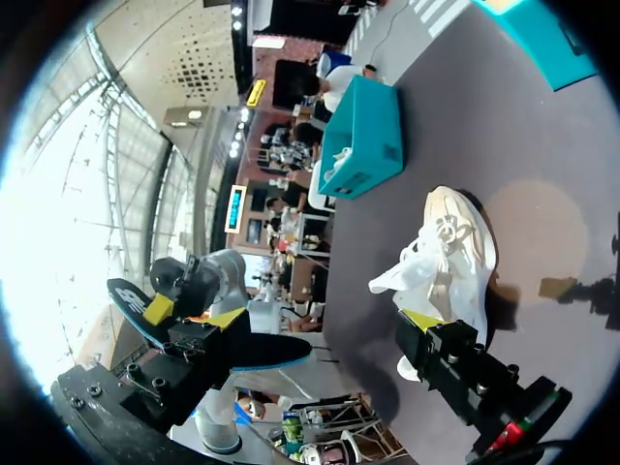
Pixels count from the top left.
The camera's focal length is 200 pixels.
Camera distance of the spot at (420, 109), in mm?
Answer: Approximately 382 millimetres.
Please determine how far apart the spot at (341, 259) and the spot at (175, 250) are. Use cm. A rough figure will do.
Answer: roughly 682 centimetres
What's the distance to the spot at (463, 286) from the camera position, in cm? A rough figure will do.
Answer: Roughly 20 centimetres from the viewpoint.
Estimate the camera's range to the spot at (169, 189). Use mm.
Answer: Its depth is about 5035 millimetres.
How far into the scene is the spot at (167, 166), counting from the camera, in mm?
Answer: 4836 millimetres, roughly.
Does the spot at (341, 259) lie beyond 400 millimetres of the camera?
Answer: yes
